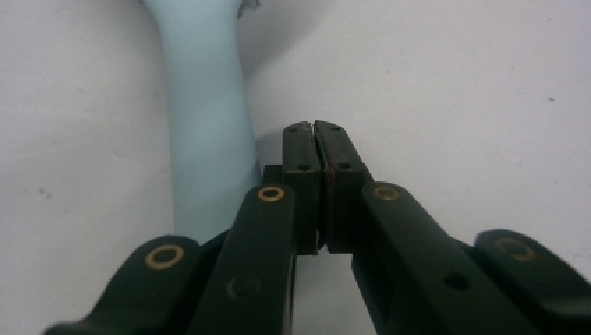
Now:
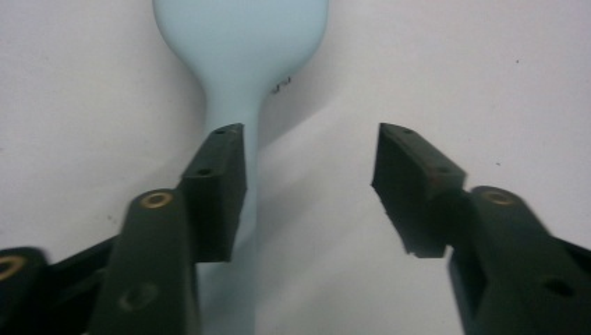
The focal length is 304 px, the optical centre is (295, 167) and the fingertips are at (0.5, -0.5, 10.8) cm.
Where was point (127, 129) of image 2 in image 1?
[54, 75]
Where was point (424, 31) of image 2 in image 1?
out of view
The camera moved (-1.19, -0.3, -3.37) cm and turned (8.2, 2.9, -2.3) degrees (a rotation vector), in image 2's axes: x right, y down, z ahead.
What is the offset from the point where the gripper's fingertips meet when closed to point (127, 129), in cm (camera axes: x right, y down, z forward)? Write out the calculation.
Same point in image 1: (54, 75)
Lens distortion: small
Corrected for the turn = (54, 75) rotated by (-8.2, -2.9, 2.3) degrees = (40, 108)
Shift in x = 40 - 127 = -87 px
Pixels from centre = 40 - 295 = -255 px
Depth = (focal length × move right - pixels from centre × move ahead) / shift = (304 × (-1.19) - (-255) × (-3.37)) / (-87) = (-361.76 - 859.35) / (-87) = -1221.11 / (-87) = 14.0 cm
Right of the camera = (x - centre x) × depth / focal length = (127 - 295) × 14.0 / 304 = -7.7 cm
Down from the camera = (y - centre y) × depth / focal length = (129 - 167) × 14.0 / 304 = -1.8 cm
Offset = (right, down, depth) - fingertips = (-7.7, -1.8, 14.0) - (0.5, -0.5, 10.8) = (-8.2, -1.3, 3.2) cm
If I closed now, would that point be between the fingertips? no
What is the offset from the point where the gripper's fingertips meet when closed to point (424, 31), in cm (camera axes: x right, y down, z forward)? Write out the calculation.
Same point in image 1: out of view, so can't triangulate
Estimated depth ≈ 17.4 cm
Right of the camera = (x - centre x) × depth / focal length = (424 - 295) × 17.4 / 304 = 7.4 cm
Down from the camera = (y - centre y) × depth / focal length = (31 - 167) × 17.4 / 304 = -7.8 cm
Offset = (right, down, depth) - fingertips = (7.4, -7.8, 17.4) - (0.5, -0.5, 10.8) = (6.9, -7.3, 6.6) cm
If I closed now, would that point be between the fingertips? no
